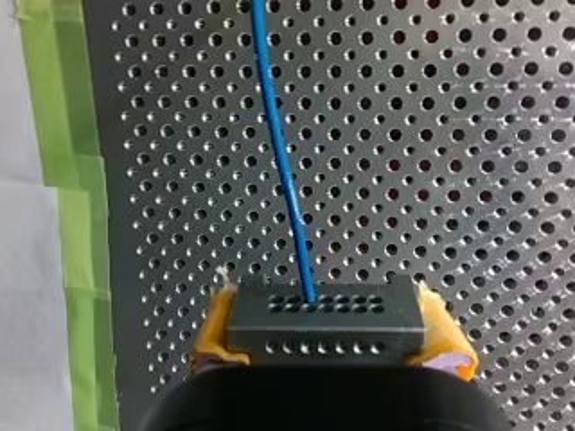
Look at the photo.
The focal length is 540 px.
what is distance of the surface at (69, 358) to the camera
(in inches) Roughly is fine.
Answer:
18 inches
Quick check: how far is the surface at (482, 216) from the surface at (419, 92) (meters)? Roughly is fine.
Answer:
0.09 meters
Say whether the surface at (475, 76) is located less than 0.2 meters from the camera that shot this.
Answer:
no
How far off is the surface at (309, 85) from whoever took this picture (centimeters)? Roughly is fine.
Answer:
36 centimeters
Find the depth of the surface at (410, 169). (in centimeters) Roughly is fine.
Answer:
36 centimeters
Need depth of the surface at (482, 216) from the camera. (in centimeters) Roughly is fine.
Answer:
35 centimeters
